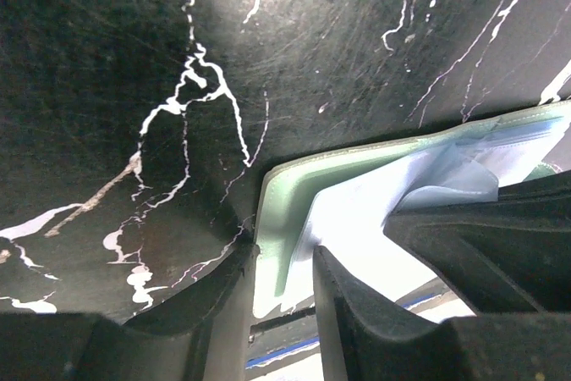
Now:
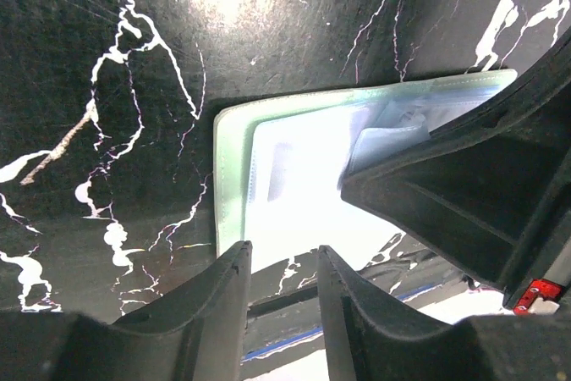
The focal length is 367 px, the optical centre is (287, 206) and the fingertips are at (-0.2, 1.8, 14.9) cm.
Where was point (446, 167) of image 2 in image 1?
[510, 237]
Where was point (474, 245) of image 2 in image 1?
[513, 310]
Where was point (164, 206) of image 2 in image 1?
[195, 247]
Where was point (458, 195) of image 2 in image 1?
[516, 268]
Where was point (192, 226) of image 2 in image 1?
[221, 263]
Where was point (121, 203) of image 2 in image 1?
[151, 248]
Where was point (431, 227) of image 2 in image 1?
[476, 285]
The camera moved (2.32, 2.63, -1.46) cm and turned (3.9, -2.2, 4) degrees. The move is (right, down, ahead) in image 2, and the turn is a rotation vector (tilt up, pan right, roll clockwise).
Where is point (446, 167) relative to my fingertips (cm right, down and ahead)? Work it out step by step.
In image 1: (510, 237)
Lens distortion: small
Without the rotation = (510, 237) rotated by (-3.9, 2.2, -4) degrees = (534, 247)
Shift in x = 534 - 446 = 88 px
Pixels from centre = 534 - 287 = 247 px
Depth = (focal length * move right - pixels from centre * move ahead) / shift = (367 * 2.32 - 247 * (-1.46)) / 88 = (851.44 - (-360.62)) / 88 = 1212.06 / 88 = 13.8 cm
Right of the camera = (x - centre x) * depth / focal length = (446 - 287) * 13.8 / 367 = 6.0 cm
Down from the camera = (y - centre y) * depth / focal length = (167 - 206) * 13.8 / 367 = -1.5 cm
From the fingertips = (right, down, depth) - fingertips = (6.0, -1.5, 13.8) - (-0.2, 1.8, 14.9) = (6.2, -3.3, -1.1) cm
Between the fingers? no
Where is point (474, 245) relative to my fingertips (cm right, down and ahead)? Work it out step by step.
In image 1: (513, 310)
Lens distortion: small
Without the rotation = (513, 310) rotated by (-3.9, 2.2, -4) degrees = (546, 323)
Shift in y = 323 - 245 = 78 px
Pixels from centre = 323 - 206 = 117 px
Depth = (focal length * move down - pixels from centre * move ahead) / shift = (367 * 2.63 - 117 * (-1.46)) / 78 = (965.21 - (-170.82)) / 78 = 1136.03 / 78 = 14.6 cm
Right of the camera = (x - centre x) * depth / focal length = (474 - 287) * 14.6 / 367 = 7.4 cm
Down from the camera = (y - centre y) * depth / focal length = (245 - 206) * 14.6 / 367 = 1.6 cm
From the fingertips = (right, down, depth) - fingertips = (7.4, 1.6, 14.6) - (-0.2, 1.8, 14.9) = (7.6, -0.2, -0.3) cm
Between the fingers? no
